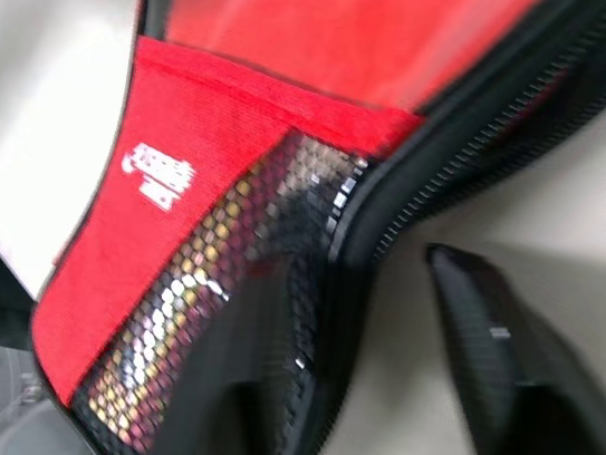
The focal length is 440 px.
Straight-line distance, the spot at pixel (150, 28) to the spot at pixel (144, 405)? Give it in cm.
12.2 centimetres
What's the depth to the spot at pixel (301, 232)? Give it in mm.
99 millimetres
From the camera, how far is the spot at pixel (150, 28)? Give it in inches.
5.9 inches
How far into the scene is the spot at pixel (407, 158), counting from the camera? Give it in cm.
9.0 centimetres
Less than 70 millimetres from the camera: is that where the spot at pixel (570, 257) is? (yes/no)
no
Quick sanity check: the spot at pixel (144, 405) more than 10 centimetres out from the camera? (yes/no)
yes
